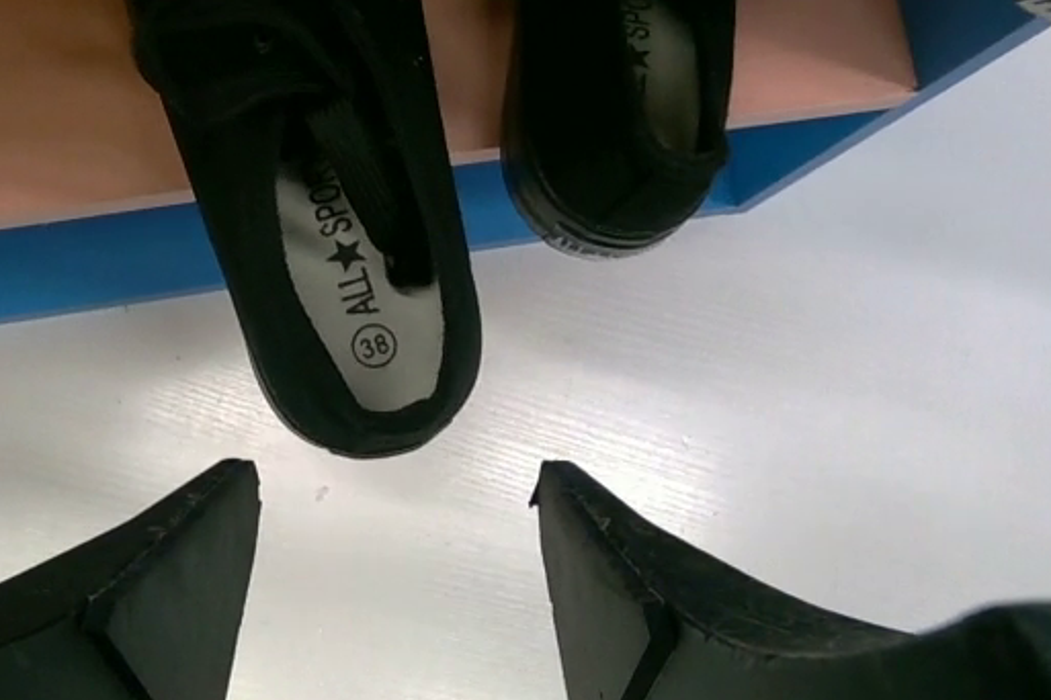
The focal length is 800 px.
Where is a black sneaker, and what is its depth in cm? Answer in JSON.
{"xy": [283, 56], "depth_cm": 18.4}
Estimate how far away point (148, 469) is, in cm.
37.5
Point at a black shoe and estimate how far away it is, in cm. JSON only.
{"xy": [619, 76], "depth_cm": 21.0}
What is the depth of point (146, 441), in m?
0.376
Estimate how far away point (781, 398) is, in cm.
41.8
